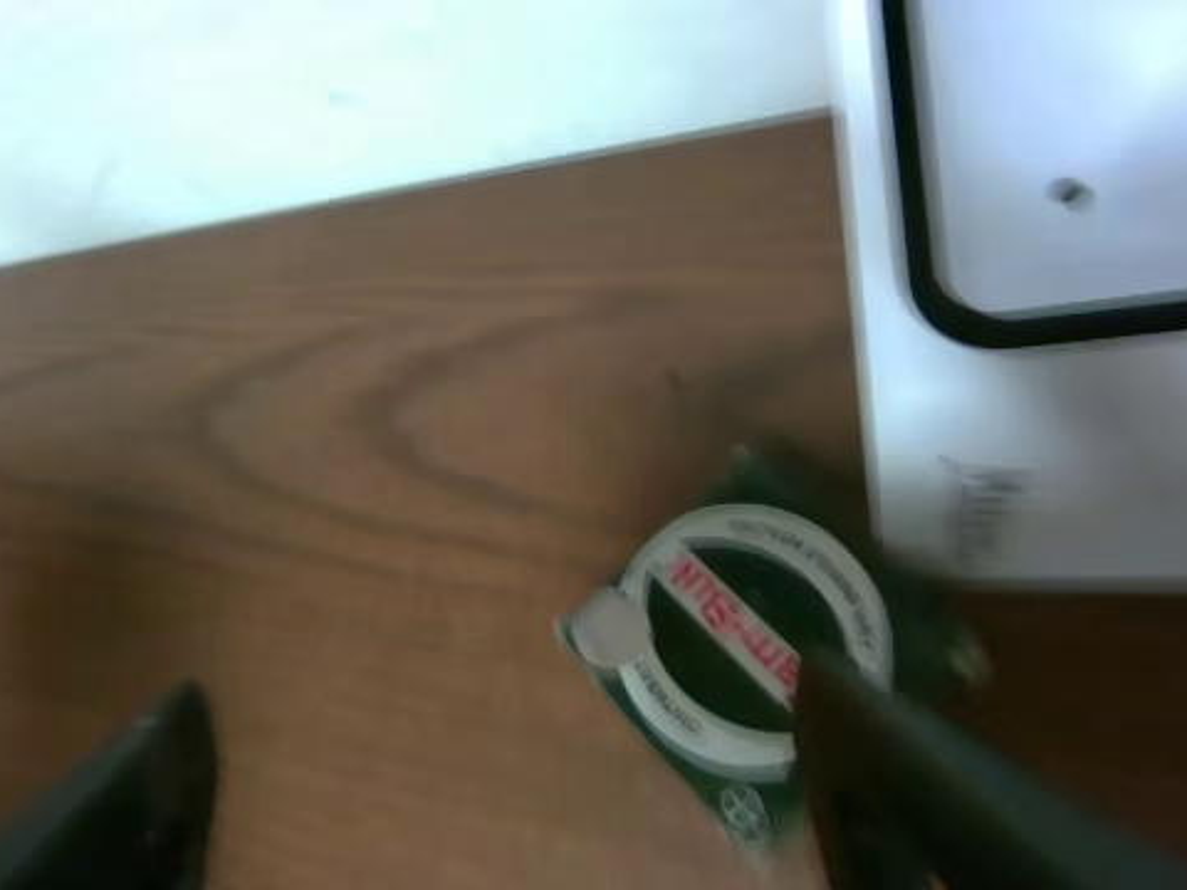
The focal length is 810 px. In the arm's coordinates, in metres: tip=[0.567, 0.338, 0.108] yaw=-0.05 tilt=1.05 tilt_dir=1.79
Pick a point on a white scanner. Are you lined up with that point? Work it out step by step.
White scanner: pixel (1069, 248)
Spot straight below the gripper: (680, 835)
Gap right in the picture ≈ 0.089 m
Gap up in the picture ≈ 0.076 m
Picture right, in the arm's axes = (cos(yaw), sin(yaw)) = (cos(-0.05), sin(-0.05)) = (0.999, -0.050)
Picture up, in the arm's axes = (-sin(yaw), cos(yaw)) = (0.050, 0.999)
Move = gap right × picture right + gap up × picture up = 0.089 × (0.999, -0.050) + 0.076 × (0.050, 0.999) = (0.093, 0.071) m
New position = tip + move = (0.567, 0.338) + (0.093, 0.071) = (0.660, 0.409) m
Length of the move = √(0.093² + 0.071²) = 0.117 m
Lined up (within 0.02 m)? 0.117 ≥ 0.02, so no
